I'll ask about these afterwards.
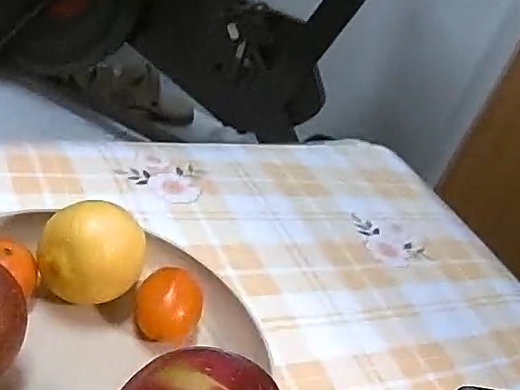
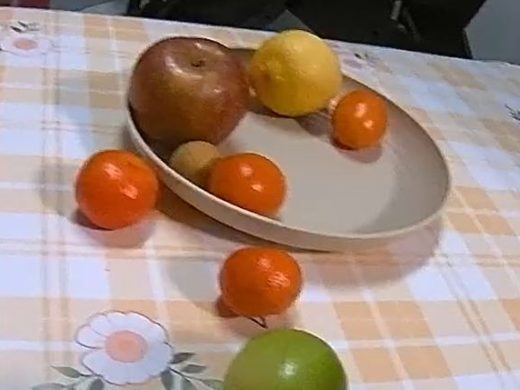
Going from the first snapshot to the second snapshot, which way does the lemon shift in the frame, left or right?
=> right
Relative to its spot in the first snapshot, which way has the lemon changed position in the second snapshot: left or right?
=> right
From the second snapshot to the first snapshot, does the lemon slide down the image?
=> yes
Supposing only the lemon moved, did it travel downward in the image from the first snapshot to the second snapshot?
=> no
